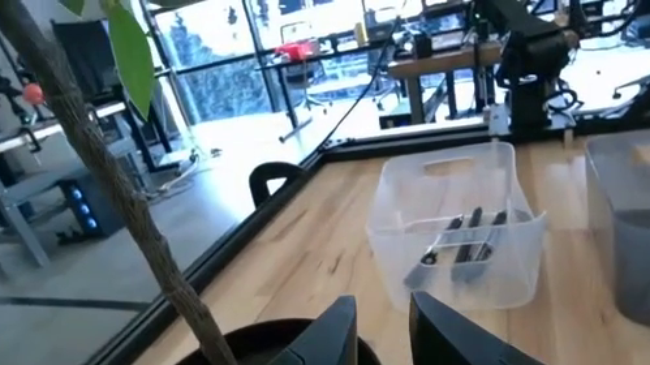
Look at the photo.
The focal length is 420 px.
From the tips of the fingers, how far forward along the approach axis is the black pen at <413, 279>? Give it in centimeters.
22.4 centimeters
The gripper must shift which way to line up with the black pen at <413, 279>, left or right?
Right
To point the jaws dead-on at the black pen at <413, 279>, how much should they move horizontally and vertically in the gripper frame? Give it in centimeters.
4.9 centimeters to the right and 9.7 centimeters down
